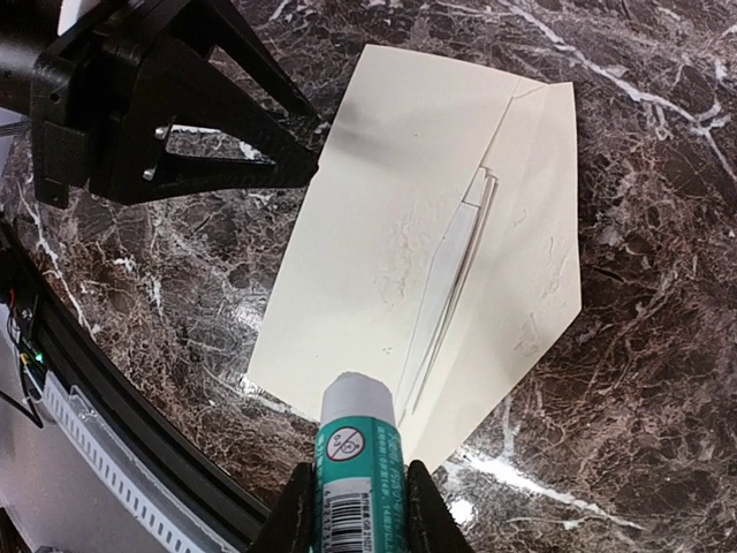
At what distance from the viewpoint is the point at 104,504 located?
292mm

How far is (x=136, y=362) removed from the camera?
10.68 inches

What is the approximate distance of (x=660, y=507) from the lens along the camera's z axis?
0.149 meters

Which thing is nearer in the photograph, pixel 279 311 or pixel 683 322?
pixel 683 322

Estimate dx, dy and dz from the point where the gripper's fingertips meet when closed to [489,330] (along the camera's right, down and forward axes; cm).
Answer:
(6.4, -2.6, 9.0)

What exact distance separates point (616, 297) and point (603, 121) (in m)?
0.093

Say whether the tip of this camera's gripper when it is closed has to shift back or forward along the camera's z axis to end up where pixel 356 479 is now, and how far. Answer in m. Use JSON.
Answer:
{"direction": "back", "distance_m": 0.017}

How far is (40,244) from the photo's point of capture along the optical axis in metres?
0.336

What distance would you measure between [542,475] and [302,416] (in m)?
0.141

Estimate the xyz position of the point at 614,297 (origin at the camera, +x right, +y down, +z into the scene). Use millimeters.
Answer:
(128, 10, 168)

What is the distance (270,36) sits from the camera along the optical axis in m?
0.240

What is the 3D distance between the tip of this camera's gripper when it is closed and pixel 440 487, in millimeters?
127

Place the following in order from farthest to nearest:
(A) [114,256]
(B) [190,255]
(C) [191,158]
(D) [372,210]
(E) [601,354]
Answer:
(A) [114,256] > (B) [190,255] > (D) [372,210] > (E) [601,354] > (C) [191,158]

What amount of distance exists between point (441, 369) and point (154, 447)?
9.13 inches

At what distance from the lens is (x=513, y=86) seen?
18.6cm

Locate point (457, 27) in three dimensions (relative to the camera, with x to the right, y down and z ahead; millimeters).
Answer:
(59, -148, 197)

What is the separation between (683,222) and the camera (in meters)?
0.155

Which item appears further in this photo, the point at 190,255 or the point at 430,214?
the point at 190,255

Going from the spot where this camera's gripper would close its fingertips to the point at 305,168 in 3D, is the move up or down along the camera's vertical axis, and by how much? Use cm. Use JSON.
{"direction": "up", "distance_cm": 9.5}

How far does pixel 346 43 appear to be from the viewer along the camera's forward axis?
22.0cm

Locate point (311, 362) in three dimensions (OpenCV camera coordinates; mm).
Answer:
(-26, 48, 219)

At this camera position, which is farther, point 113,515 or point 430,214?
point 113,515

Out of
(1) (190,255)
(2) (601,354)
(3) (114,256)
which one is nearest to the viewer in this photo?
(2) (601,354)

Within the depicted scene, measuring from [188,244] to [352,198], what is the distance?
123 mm

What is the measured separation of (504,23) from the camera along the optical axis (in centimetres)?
18.7

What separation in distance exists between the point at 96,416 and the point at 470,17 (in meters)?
0.423
